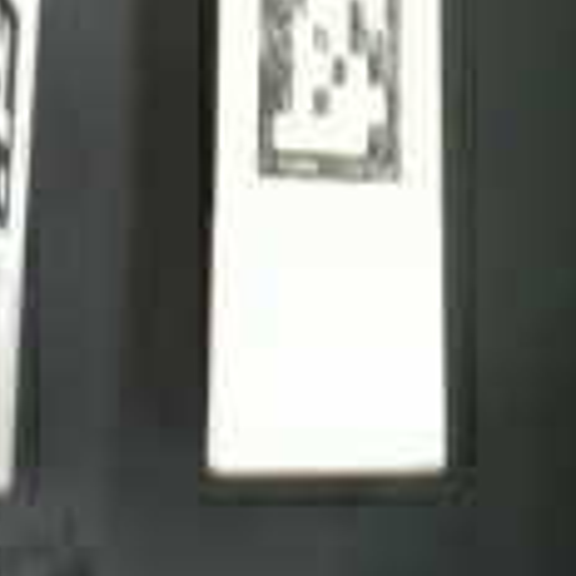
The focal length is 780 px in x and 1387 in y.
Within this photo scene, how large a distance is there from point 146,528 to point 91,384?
1.5 centimetres

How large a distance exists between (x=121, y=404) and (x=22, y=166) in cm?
2.6

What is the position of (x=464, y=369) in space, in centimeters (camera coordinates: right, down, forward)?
(3.0, 0.8, 13.1)

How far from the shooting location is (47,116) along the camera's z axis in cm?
13.1

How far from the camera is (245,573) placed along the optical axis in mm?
128

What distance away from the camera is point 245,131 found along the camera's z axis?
4.10 inches

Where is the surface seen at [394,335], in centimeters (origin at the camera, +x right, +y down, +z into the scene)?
(1.4, 0.4, 10.2)

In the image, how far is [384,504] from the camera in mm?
129

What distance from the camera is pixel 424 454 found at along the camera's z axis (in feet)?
0.332

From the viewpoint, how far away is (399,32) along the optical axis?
0.105m

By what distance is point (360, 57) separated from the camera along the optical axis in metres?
0.105

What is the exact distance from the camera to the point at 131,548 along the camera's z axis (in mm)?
127

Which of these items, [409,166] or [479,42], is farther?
[479,42]

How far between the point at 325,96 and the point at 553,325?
52mm

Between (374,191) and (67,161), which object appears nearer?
(374,191)

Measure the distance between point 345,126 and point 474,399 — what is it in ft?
0.138

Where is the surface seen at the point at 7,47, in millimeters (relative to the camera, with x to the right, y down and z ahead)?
(-41, -20, 118)

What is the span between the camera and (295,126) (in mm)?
104

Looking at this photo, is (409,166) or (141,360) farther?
(141,360)
